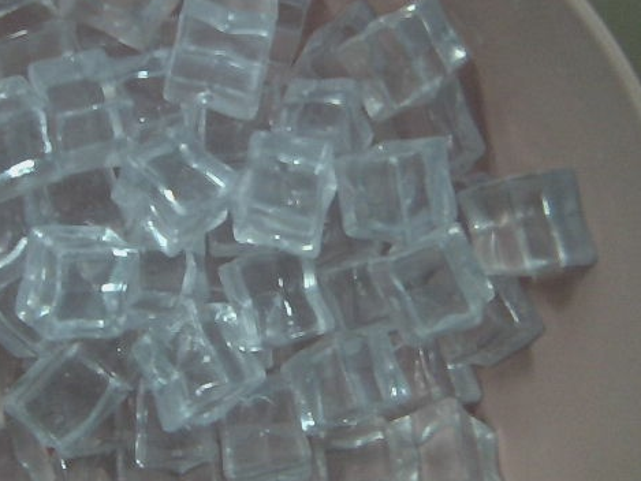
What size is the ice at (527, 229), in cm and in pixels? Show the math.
Real size ≈ 2.5 cm
Edges: (514, 176), (539, 276)
Size in the image = √((539 − 514)² + (276 − 176)²) = 103 px
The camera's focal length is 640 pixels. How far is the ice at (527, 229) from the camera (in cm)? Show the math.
Depth = focal length × real size / size in the image = 640 × 2.5 / 103 = 15.5 cm
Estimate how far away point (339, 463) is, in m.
0.17
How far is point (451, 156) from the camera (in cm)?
17.1
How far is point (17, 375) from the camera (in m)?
0.17
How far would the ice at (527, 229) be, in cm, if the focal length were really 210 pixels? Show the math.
Depth = focal length × real size / size in the image = 210 × 2.5 / 103 = 5.1 cm
